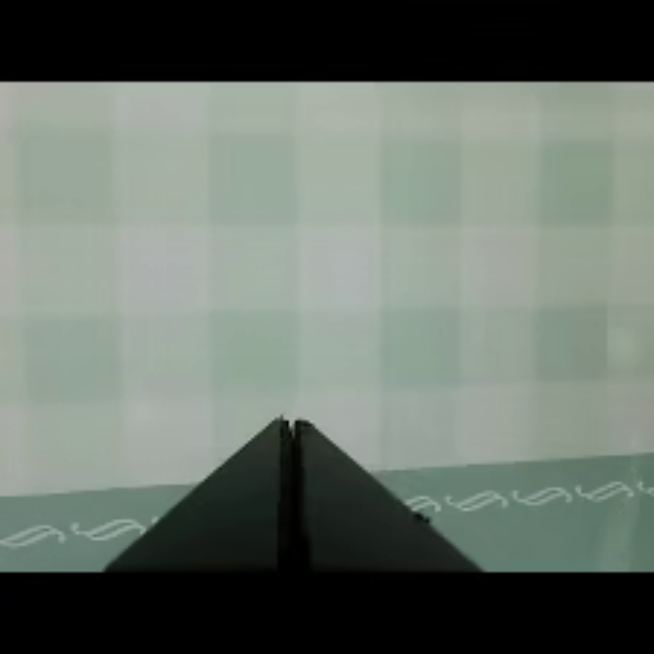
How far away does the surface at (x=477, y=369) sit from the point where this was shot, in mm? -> 341 millimetres
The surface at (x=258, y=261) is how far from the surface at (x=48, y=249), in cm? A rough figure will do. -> 9 centimetres
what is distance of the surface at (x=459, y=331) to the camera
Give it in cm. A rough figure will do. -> 34 centimetres
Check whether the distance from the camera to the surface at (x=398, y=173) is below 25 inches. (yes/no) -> Yes
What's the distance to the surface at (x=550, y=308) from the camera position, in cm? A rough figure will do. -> 35 centimetres
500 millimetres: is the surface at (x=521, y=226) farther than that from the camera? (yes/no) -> No
